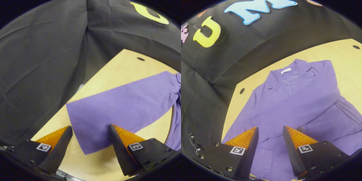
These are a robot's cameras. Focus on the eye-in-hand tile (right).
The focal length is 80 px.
1. i need the depth for point (327, 93)
Tell me briefly.
Around 18.6 cm.
2. i need the depth for the purple garment at (299, 100)
Tell me briefly.
Around 23.9 cm.
3. i need the depth for point (288, 51)
Tell me briefly.
Around 45.9 cm.
4. i need the depth for point (243, 68)
Tell me briefly.
Around 60.1 cm.
5. i need the depth for point (264, 31)
Tell me briefly.
Around 34.1 cm.
6. i need the depth for point (255, 86)
Tell me briefly.
Around 51.5 cm.
7. farther from camera: point (328, 68) or point (299, 144)? Answer in a sentence.
That's point (328, 68).
